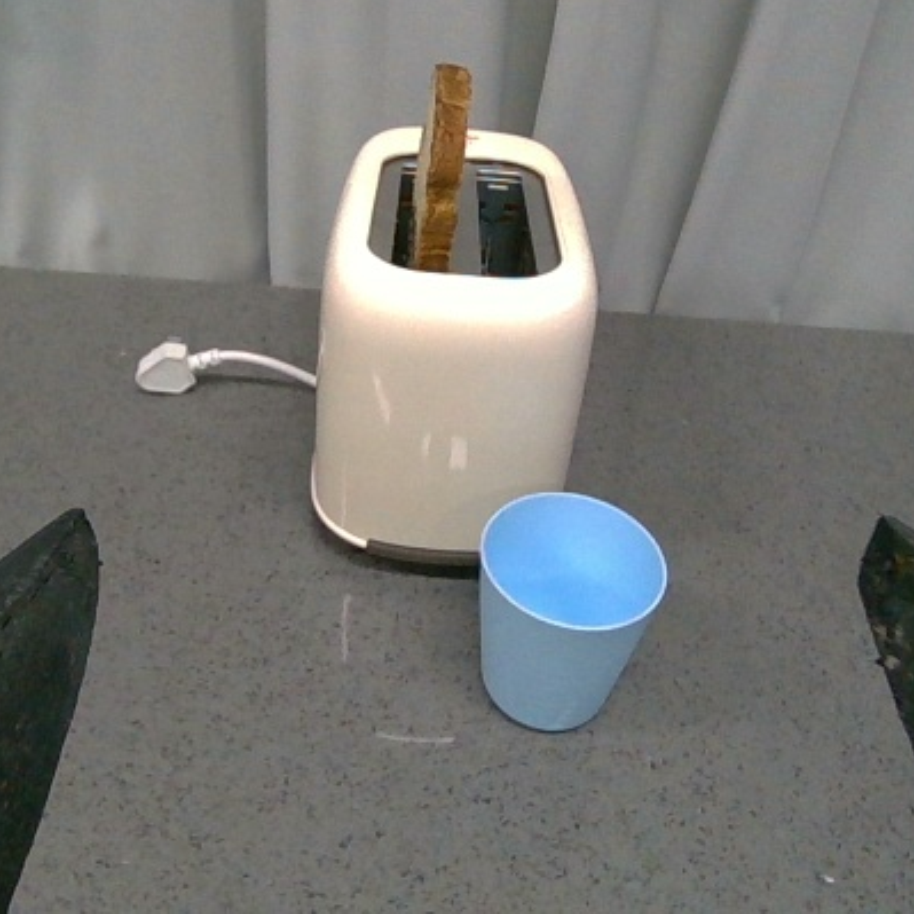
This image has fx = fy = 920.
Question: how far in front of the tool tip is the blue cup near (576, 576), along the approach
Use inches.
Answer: 9.6

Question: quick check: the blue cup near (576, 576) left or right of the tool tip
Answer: right

